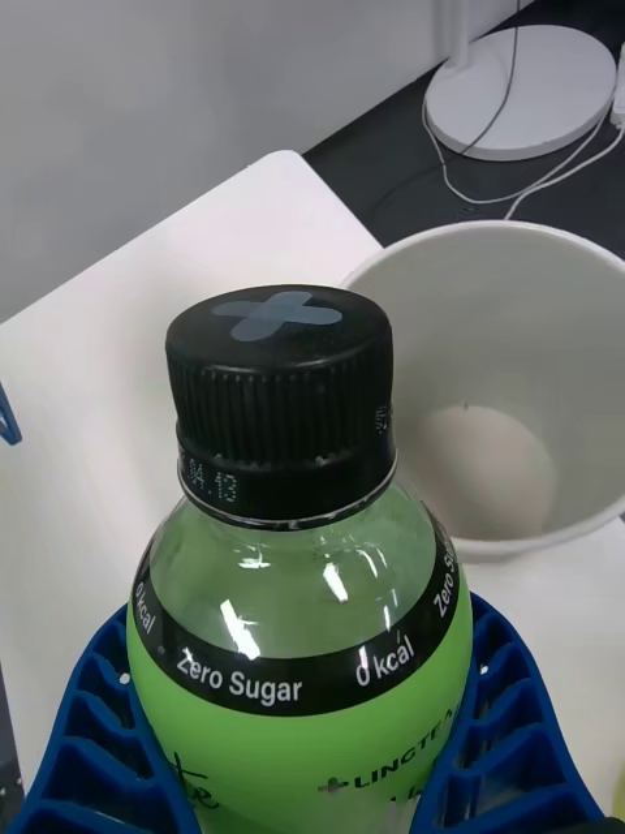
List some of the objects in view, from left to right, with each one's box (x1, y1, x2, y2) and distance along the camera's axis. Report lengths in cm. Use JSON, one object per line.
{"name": "white bucket", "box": [346, 222, 625, 560], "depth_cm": 40.3}
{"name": "white lamp base", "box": [426, 26, 616, 162], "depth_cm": 157.5}

